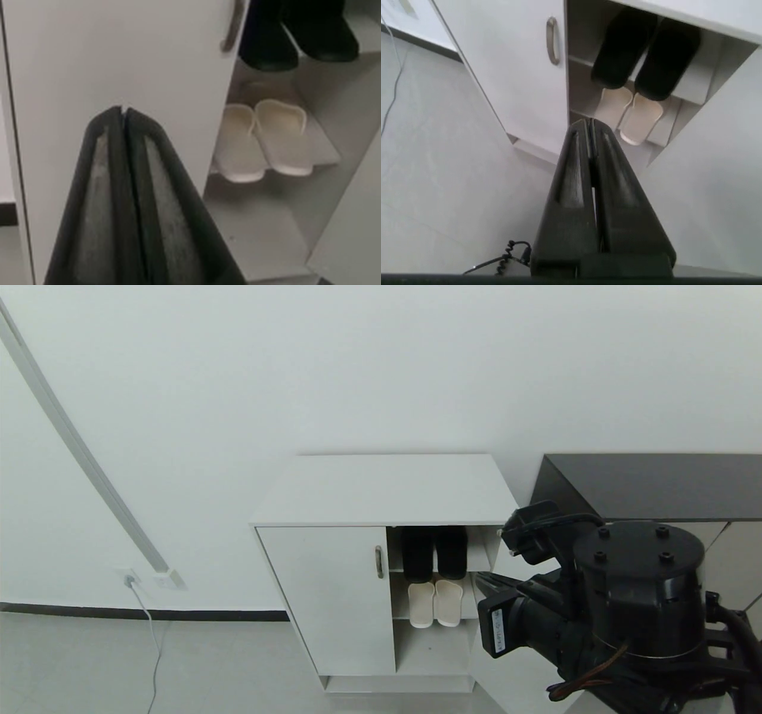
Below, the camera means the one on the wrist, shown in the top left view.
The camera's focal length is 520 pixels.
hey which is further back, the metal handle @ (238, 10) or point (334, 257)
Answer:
It's point (334, 257).
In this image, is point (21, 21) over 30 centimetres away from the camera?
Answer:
yes
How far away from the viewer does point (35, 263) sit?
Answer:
Depth: 75.7 centimetres.
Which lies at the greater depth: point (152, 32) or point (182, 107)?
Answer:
Point (182, 107) sits farther back.
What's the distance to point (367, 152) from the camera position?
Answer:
Maybe 82.8 centimetres.
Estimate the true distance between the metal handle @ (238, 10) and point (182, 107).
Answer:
That's roughly 13.9 centimetres.
